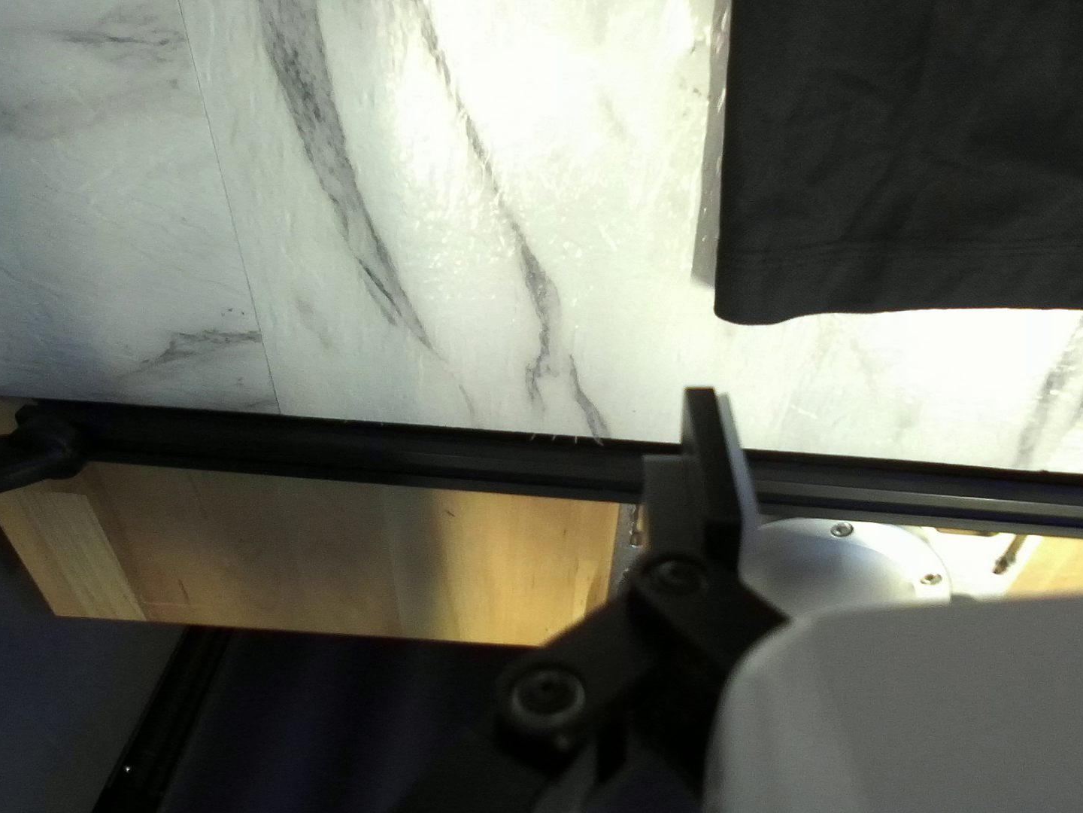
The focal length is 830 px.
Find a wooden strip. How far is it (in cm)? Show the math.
Position in the image: (341, 558)
Opposite edges: (6, 533), (609, 576)
Size in pixels = sqrt((609 - 6)^2 + (576 - 533)^2) = 605 px
Real size ≈ 28.4 cm
Depth = focal length * real size / size in pixels = 830 * 28.4 / 605 = 39.0 cm
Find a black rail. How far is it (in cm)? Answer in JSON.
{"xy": [384, 456], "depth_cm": 32.2}
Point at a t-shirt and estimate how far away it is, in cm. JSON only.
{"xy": [1001, 165], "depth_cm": 24.3}
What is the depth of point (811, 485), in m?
0.335
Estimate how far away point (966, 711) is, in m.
0.072
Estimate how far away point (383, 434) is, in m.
0.323
